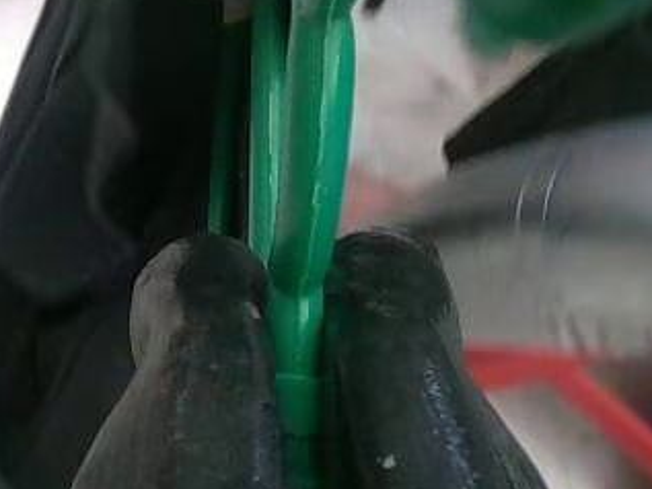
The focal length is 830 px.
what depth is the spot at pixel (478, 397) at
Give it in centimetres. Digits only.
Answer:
7.1
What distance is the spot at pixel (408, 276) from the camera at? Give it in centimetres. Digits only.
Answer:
8.4
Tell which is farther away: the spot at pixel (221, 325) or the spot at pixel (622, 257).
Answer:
spot at pixel (622, 257)
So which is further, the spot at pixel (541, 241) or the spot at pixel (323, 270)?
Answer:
spot at pixel (541, 241)
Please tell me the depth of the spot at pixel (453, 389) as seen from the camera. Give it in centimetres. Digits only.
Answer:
6.9
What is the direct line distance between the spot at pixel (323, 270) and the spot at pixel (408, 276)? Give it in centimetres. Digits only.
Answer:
0.8
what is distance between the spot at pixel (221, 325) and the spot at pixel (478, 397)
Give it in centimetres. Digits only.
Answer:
2.2
